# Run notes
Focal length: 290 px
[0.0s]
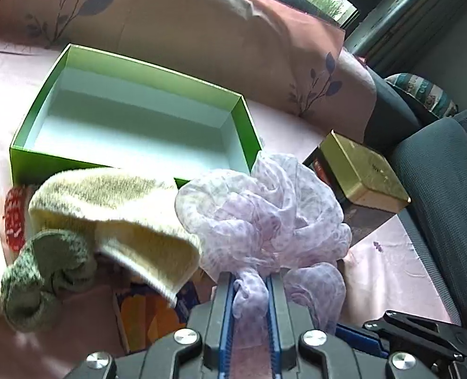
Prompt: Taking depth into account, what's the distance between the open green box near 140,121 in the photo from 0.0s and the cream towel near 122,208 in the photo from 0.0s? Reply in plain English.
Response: Between the open green box near 140,121 in the photo from 0.0s and the cream towel near 122,208 in the photo from 0.0s, the distance is 0.229 metres.

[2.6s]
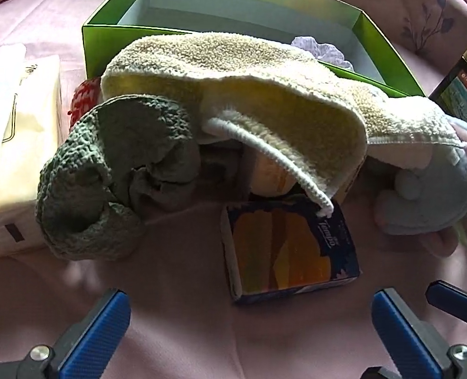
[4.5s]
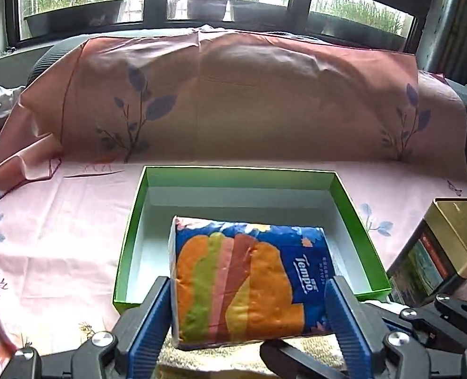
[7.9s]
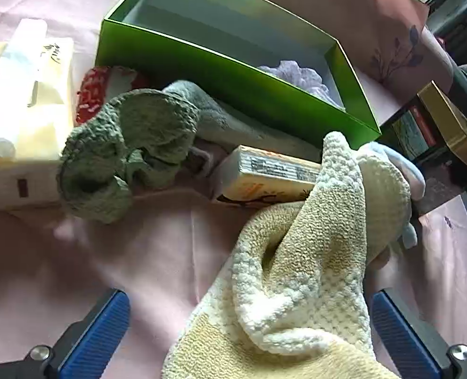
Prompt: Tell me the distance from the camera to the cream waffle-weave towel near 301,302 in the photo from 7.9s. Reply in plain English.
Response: From the lens, the cream waffle-weave towel near 301,302 in the photo from 7.9s is about 0.154 metres away.

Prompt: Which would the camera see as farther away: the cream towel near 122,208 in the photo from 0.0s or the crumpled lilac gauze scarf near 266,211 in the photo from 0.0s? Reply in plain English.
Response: Comparing how far the cream towel near 122,208 in the photo from 0.0s and the crumpled lilac gauze scarf near 266,211 in the photo from 0.0s are from the camera, the farther is the cream towel.

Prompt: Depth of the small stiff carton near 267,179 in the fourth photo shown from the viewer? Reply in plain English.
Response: The estimated depth of the small stiff carton near 267,179 in the fourth photo shown from the camera is 0.192 metres.

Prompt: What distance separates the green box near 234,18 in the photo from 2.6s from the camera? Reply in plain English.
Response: Relative to the camera, the green box near 234,18 in the photo from 2.6s sits at a depth of 0.326 metres.

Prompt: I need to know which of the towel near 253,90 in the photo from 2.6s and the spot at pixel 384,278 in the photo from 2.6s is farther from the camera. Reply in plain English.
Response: Of the towel near 253,90 in the photo from 2.6s and the spot at pixel 384,278 in the photo from 2.6s, the more remote from the camera is the spot at pixel 384,278 in the photo from 2.6s.

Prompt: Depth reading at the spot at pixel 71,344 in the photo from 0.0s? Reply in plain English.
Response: The camera depth at the spot at pixel 71,344 in the photo from 0.0s is 0.176 metres.

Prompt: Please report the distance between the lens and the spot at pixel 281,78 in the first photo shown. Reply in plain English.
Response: As far as I can tell, the spot at pixel 281,78 in the first photo shown is 0.643 metres from the camera.

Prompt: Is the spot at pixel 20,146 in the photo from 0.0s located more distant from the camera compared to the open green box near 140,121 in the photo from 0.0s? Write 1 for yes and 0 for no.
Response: 0

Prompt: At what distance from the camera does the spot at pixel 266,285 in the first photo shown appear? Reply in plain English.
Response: Looking through the camera, the spot at pixel 266,285 in the first photo shown is about 0.111 metres away.

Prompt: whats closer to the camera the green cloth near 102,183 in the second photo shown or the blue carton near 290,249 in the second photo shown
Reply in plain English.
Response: Of the green cloth near 102,183 in the second photo shown and the blue carton near 290,249 in the second photo shown, the one in front from the camera's view is the green cloth.

